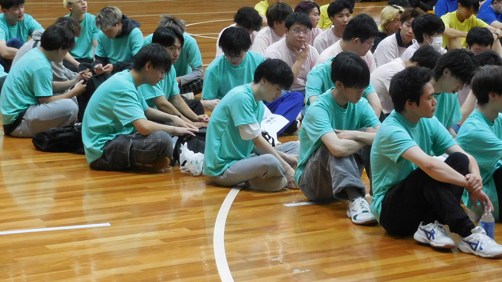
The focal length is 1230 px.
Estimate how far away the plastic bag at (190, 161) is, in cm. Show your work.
Edges: (186, 142), (186, 171)
Physical span ≈ 18.1 cm
Span in the image = 171 - 142 = 29 px
Distance = focal length * physical span / span in the image = 1230 * 18.1 / 29 = 767.7 cm
